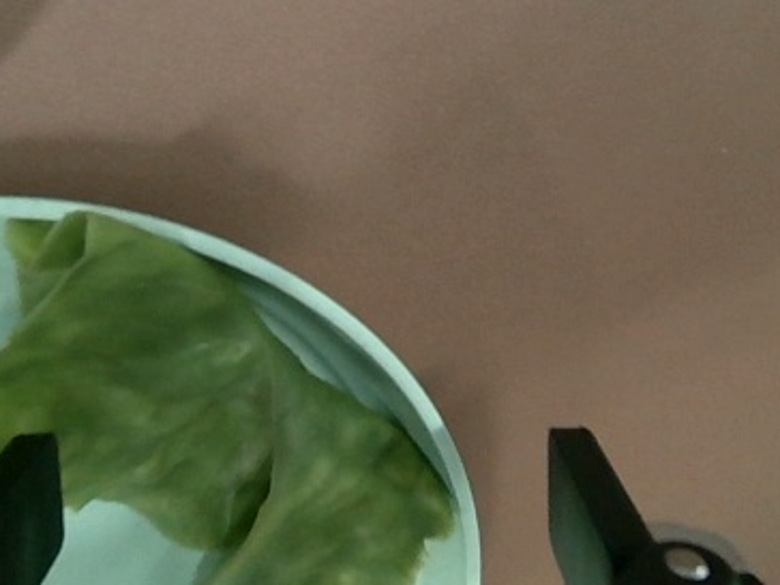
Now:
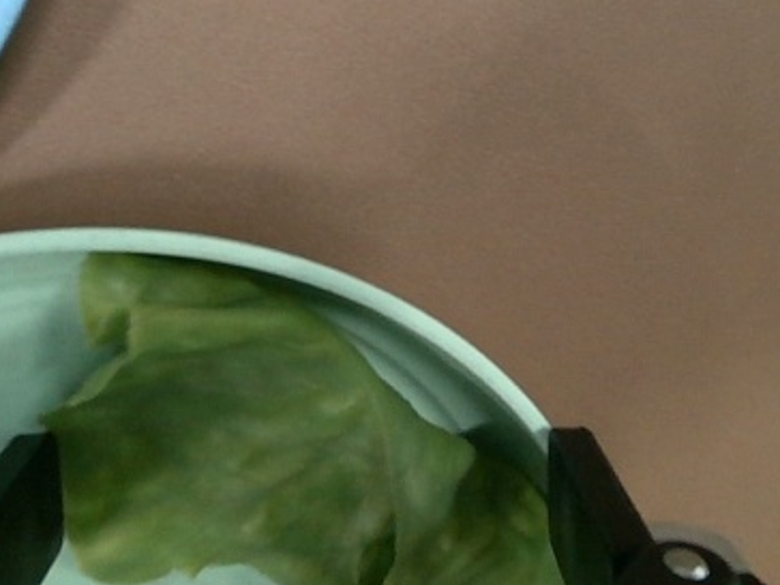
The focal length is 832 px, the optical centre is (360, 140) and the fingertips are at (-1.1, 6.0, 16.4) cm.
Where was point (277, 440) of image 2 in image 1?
[177, 388]
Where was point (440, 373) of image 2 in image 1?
[327, 338]
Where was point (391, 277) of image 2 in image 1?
[296, 254]
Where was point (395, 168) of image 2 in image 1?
[319, 152]
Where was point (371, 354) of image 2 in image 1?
[267, 317]
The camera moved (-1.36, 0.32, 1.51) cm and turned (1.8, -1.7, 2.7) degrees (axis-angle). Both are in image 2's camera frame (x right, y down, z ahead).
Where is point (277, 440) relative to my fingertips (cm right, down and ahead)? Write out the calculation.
Match in image 1: (177, 388)
Lens distortion: small
Without the rotation = (177, 388) rotated by (-1.8, 1.7, -2.7) degrees = (214, 423)
Shift in x = 214 - 277 = -63 px
Pixels from centre = 214 - 360 = -146 px
Depth = (focal length · move right - pixels from centre · move ahead) / shift = (832 · (-1.36) - (-146) · 1.51) / (-63) = (-1131.52 - (-220.46)) / (-63) = -911.06 / (-63) = 14.5 cm
Right of the camera = (x - centre x) · depth / focal length = (277 - 360) · 14.5 / 832 = -1.4 cm
Down from the camera = (y - centre y) · depth / focal length = (440 - 140) · 14.5 / 832 = 5.2 cm
Offset = (right, down, depth) - fingertips = (-1.4, 5.2, 14.5) - (-1.1, 6.0, 16.4) = (-0.3, -0.8, -1.9) cm
Between the fingers? yes
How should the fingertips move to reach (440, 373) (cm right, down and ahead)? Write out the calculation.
Match in image 1: (327, 338)
Lens distortion: small
Without the rotation = (327, 338) rotated by (-1.8, 1.7, -2.7) degrees = (362, 366)
Shift in x = 362 - 440 = -78 px
Pixels from centre = 362 - 360 = 2 px
Depth = (focal length · move right - pixels from centre · move ahead) / shift = (832 · (-1.36) - 2 · 1.51) / (-78) = (-1131.52 - 3.02) / (-78) = -1134.54 / (-78) = 14.5 cm
Right of the camera = (x - centre x) · depth / focal length = (440 - 360) · 14.5 / 832 = 1.4 cm
Down from the camera = (y - centre y) · depth / focal length = (373 - 140) · 14.5 / 832 = 4.1 cm
Offset = (right, down, depth) - fingertips = (1.4, 4.1, 14.5) - (-1.1, 6.0, 16.4) = (2.5, -1.9, -1.9) cm
Between the fingers? no
